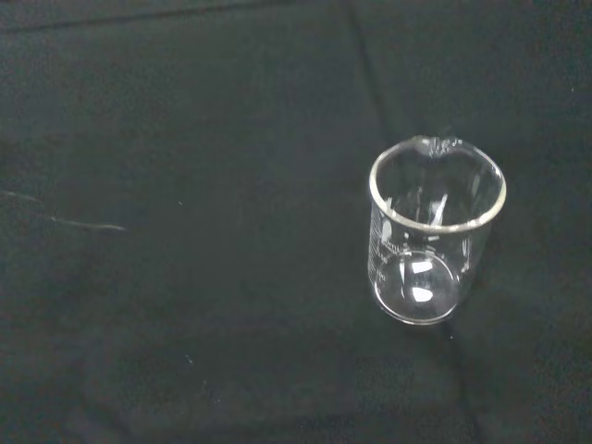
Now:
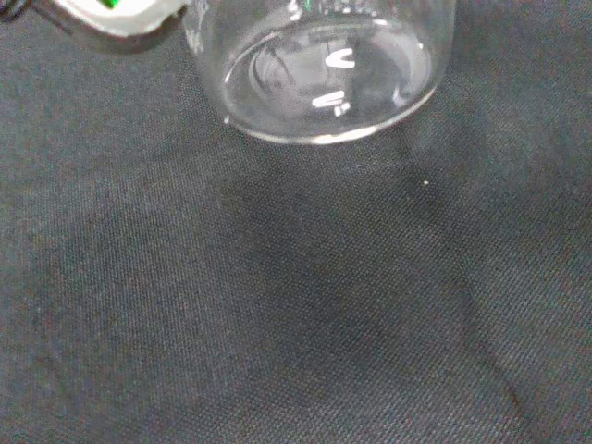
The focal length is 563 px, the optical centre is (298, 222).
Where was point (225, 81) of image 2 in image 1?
[374, 279]
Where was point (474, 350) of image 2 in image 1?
[469, 408]
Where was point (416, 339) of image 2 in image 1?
[447, 401]
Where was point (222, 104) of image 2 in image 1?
[373, 289]
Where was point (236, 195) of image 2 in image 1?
[378, 332]
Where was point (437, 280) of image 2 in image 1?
[458, 379]
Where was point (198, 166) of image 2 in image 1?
[362, 317]
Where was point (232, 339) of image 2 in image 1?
[377, 392]
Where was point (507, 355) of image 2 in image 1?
[481, 411]
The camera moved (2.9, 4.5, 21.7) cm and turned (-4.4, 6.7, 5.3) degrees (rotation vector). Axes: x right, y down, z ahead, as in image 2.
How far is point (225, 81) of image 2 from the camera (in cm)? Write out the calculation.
In image 1: (374, 279)
Lens distortion: small
Corrected for the turn = (374, 279) rotated by (4.4, -6.7, -5.3) degrees = (310, 231)
Disparity in y = 231 - 81 = 150 px
Pixels from centre = 231 - 222 = 9 px
Depth = (focal length * move down - pixels from centre * move ahead) / disparity = (563 * 4.5 - 9 * 21.7) / 150 = (2533.5 - 195.3) / 150 = 2338.2 / 150 = 15.6 cm
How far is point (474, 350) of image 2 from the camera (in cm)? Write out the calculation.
In image 1: (469, 408)
Lens distortion: small
Corrected for the turn = (469, 408) rotated by (4.4, -6.7, -5.3) degrees = (410, 344)
Disparity in x = 410 - 474 = -64 px
Pixels from centre = 410 - 298 = 112 px
Depth = (focal length * move right - pixels from centre * move ahead) / disparity = (563 * 2.9 - 112 * 21.7) / (-64) = (1632.7 - 2430.4) / (-64) = -797.7 / (-64) = 12.5 cm
